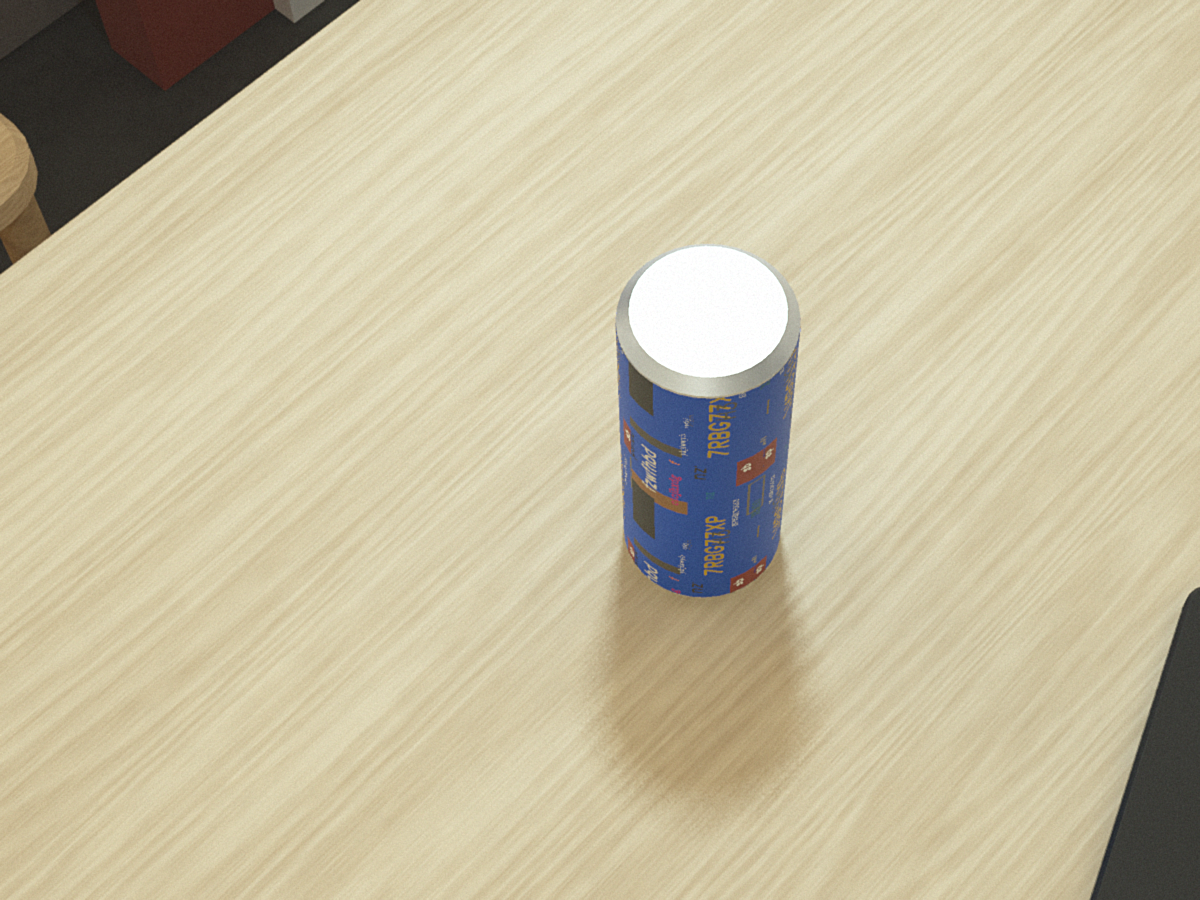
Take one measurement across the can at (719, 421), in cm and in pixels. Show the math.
Actual size ≈ 5.1 cm
Edge pixels: (619, 414), (790, 427)
Size in the image = √((790 − 619)² + (427 − 414)²) = 171 px
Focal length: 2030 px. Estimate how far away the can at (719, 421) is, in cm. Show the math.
Distance from the camera = focal length × actual size ÷ size in the image = 2030 × 5.1 ÷ 171 = 60.5 cm
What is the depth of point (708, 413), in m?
0.577
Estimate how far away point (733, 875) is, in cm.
63.3
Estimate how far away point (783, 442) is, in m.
0.618
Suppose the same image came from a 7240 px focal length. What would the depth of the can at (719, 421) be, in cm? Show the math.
Distance from the camera = focal length × actual size ÷ size in the image = 7240 × 5.1 ÷ 171 = 215.9 cm
